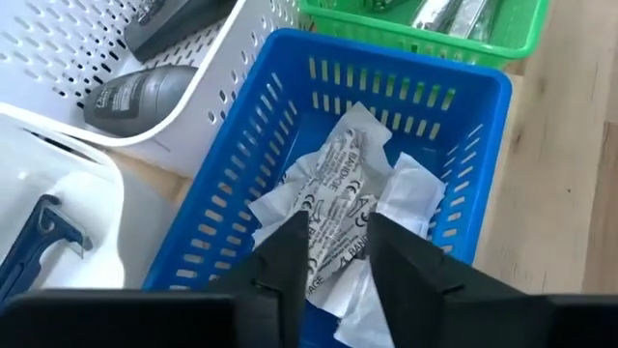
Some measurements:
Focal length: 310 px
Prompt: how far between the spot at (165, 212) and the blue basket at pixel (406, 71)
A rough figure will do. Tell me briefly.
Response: About 124 mm apart.

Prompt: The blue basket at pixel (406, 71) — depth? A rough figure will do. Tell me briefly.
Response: Looks like 144 mm.

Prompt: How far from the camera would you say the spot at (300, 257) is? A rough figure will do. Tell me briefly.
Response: 79 mm.

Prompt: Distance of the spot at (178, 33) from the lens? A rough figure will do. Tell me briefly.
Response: The spot at (178, 33) sits about 216 mm away.

